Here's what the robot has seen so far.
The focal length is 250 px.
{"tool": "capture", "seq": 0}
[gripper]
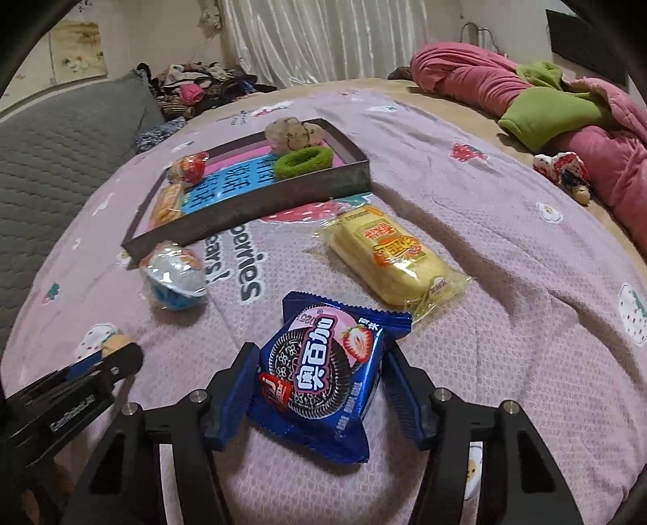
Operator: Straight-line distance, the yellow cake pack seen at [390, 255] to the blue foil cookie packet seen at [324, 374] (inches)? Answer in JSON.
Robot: {"result_in": 3.1}
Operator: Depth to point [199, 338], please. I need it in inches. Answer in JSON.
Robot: {"result_in": 6.0}
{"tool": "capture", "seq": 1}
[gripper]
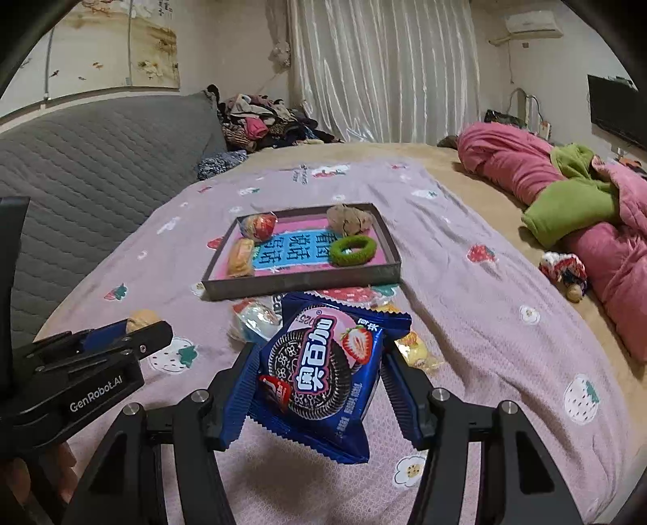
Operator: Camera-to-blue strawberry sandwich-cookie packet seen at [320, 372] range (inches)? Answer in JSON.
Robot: {"result_in": 3.8}
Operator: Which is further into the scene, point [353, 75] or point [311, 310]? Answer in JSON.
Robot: {"result": "point [353, 75]"}
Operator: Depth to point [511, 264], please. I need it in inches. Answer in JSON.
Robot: {"result_in": 13.7}
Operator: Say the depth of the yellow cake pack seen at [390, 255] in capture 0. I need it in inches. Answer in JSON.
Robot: {"result_in": 5.5}
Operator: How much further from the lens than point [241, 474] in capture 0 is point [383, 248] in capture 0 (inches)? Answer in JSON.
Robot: {"result_in": 2.0}
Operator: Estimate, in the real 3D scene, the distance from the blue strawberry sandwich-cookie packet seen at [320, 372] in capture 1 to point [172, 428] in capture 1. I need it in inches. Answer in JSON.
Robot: {"result_in": 2.4}
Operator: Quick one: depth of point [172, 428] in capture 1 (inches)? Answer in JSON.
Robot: {"result_in": 2.2}
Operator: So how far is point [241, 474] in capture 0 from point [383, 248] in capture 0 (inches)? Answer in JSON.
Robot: {"result_in": 5.8}
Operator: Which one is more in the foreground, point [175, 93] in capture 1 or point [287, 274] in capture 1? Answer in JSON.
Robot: {"result": "point [287, 274] in capture 1"}
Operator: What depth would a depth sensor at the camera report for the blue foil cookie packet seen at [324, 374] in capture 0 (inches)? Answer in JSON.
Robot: {"result_in": 3.7}
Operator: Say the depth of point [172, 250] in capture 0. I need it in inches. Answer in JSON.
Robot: {"result_in": 6.2}
